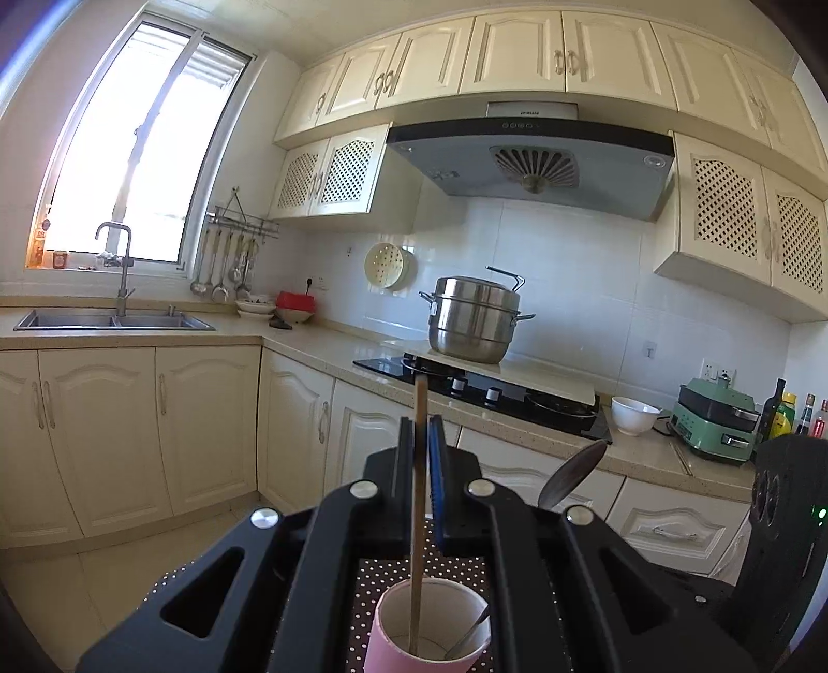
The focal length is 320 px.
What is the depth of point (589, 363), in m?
1.129
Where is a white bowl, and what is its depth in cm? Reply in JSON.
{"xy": [634, 417], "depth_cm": 71.2}
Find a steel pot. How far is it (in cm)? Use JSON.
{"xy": [472, 319], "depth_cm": 94.5}
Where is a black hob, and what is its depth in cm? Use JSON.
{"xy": [513, 400], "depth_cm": 89.4}
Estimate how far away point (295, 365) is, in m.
1.052
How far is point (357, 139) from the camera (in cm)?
123.8
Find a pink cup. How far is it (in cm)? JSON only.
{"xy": [449, 606], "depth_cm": 19.0}
